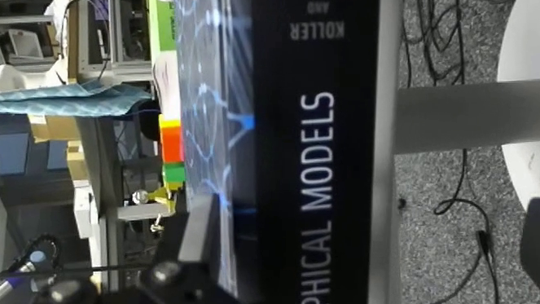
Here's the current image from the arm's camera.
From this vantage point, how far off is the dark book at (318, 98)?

Looks like 14.4 cm.

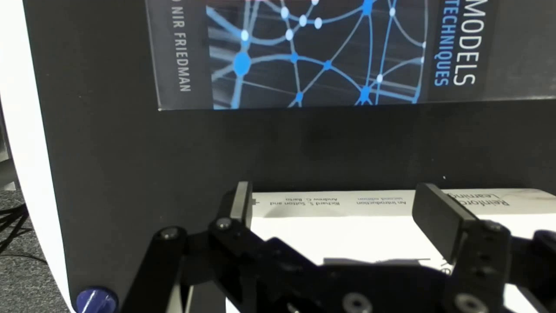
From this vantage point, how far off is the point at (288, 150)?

Looks like 21.4 cm.

